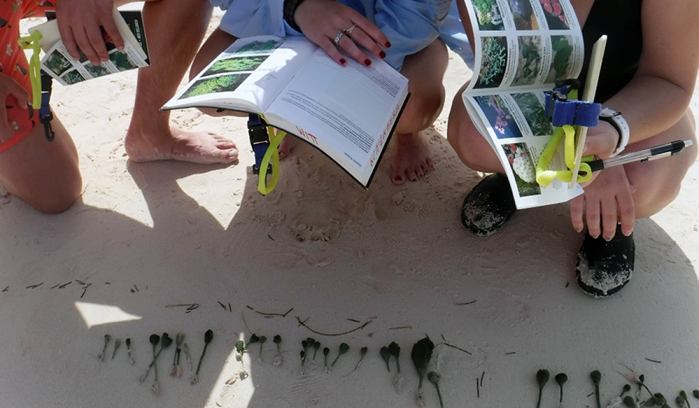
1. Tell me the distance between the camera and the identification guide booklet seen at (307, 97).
About 99.6 cm.
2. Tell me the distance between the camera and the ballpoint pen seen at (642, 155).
About 91.4 cm.
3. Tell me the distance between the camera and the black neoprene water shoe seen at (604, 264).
About 113.6 cm.
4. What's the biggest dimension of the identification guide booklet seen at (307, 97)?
About 27.3 cm.
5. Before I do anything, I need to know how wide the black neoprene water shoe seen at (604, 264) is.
About 8.8 cm.
